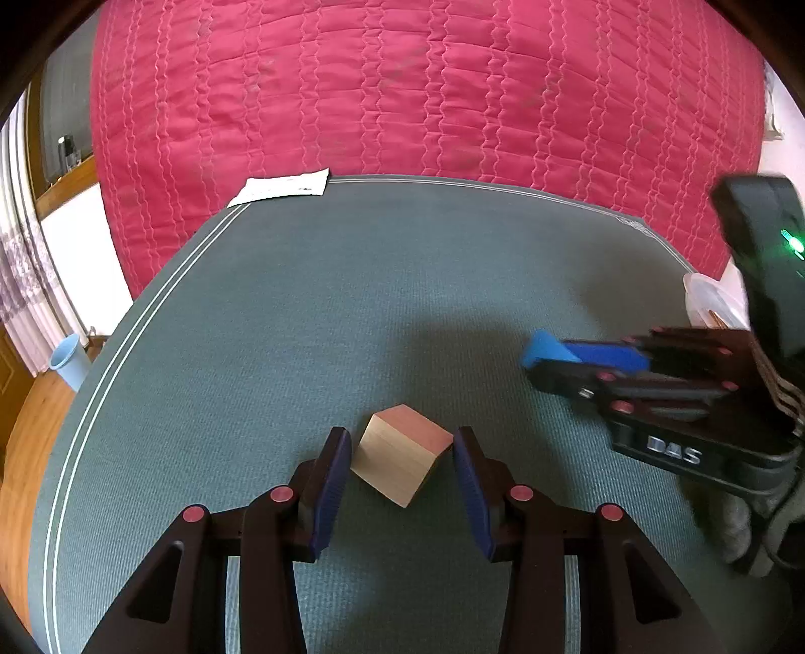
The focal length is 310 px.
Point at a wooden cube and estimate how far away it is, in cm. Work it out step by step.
Position in the image: (401, 445)
Opposite edges: (366, 428), (428, 472)
Span in the image = sqrt((428 - 366)^2 + (472 - 428)^2) = 76 px
Real span: about 2.9 cm
Distance = focal length * real span / span in the image = 310 * 2.9 / 76 = 11.8 cm
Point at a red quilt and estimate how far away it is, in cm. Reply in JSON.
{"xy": [367, 105], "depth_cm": 37.0}
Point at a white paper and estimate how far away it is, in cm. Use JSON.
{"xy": [308, 182], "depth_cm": 40.1}
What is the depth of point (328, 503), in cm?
7.9
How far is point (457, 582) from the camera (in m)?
0.099
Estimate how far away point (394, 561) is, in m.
0.105
